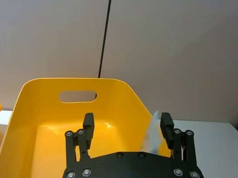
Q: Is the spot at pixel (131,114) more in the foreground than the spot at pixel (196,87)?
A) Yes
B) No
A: A
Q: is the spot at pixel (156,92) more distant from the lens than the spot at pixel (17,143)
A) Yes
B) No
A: A
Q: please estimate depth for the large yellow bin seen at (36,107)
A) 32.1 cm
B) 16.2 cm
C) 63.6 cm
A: A
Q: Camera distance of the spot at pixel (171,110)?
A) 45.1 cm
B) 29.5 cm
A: A
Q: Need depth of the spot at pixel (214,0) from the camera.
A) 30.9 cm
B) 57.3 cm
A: A
